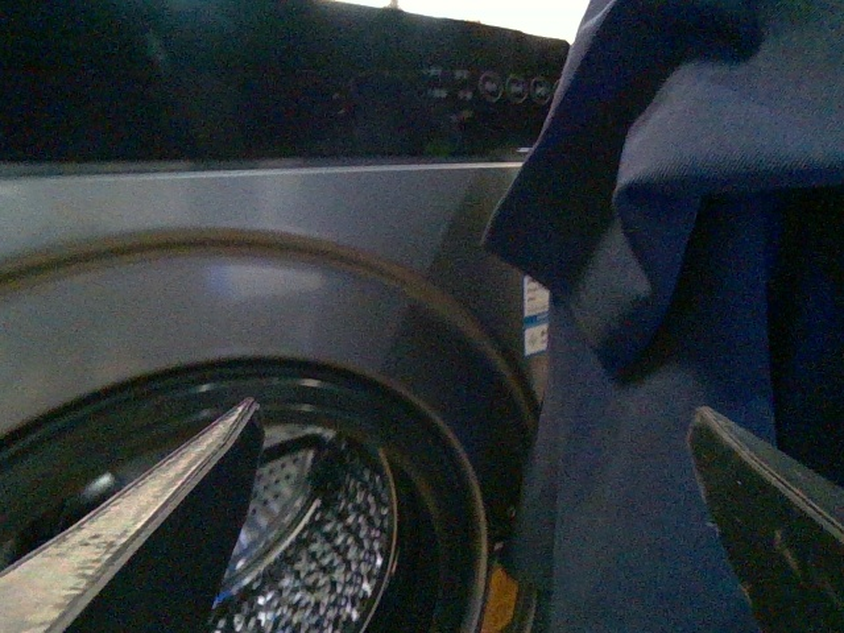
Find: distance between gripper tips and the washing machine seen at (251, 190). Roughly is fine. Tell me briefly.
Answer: 19 cm from the fingertips.
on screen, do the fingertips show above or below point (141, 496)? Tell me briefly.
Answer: The fingertips appear above point (141, 496) in the photo.
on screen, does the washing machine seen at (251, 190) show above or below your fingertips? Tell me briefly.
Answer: In the picture, the washing machine seen at (251, 190) is above the fingertips.
